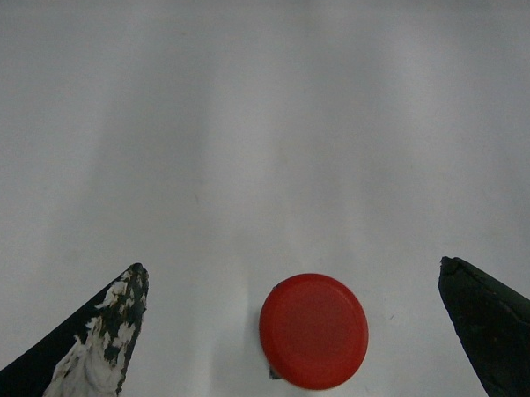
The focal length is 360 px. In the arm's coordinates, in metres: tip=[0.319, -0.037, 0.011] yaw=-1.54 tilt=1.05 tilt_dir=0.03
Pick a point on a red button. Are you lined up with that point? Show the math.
Red button: at (313, 330)
Where the gripper would land if it went straight down: (291, 301)
Offset right in the picture ≈ 0.008 m
Offset up in the picture ≈ -0.010 m
Picture right, in the arm's axes = (cos(yaw), sin(yaw)) = (cos(-1.54), sin(-1.54)) = (0.031, -1.000)
Picture up, in the arm's axes = (-sin(yaw), cos(yaw)) = (1.000, 0.031)
Move = offset right * picture right + offset up * picture up = 0.008 * (0.031, -1.000) + (-0.010) * (1.000, 0.031) = (-0.010, -0.008) m
Goal = tip + move = (0.319, -0.037) + (-0.010, -0.008) = (0.309, -0.045) m
Distance to move = sqrt((-0.010)^2 + (-0.008)^2) = 0.013 m
Lined up (within 0.02 m)? 0.013 < 0.02, so yes
